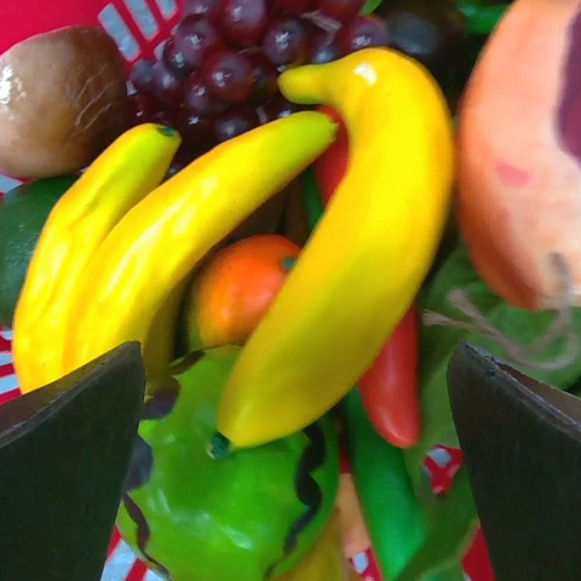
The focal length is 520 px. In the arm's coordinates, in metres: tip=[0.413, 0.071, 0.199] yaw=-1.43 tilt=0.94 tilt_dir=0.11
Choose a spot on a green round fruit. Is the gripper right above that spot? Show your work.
Green round fruit: pixel (223, 519)
Where the gripper would land: (294, 349)
Gap right in the image ~ -0.020 m
Gap up in the image ~ -0.047 m
Image right, in the arm's axes = (cos(yaw), sin(yaw)) = (cos(-1.43), sin(-1.43)) = (0.140, -0.990)
Image up, in the arm's axes = (-sin(yaw), cos(yaw)) = (0.990, 0.140)
Move = gap right * image right + gap up * image up = -0.020 * (0.140, -0.990) + (-0.047) * (0.990, 0.140) = (-0.049, 0.013) m
New position = tip + move = (0.413, 0.071) + (-0.049, 0.013) = (0.364, 0.084) m
Distance to move = sqrt((-0.049)**2 + 0.013**2) = 0.051 m
Lined up (within 0.02 m)? 0.051 >= 0.02, so no
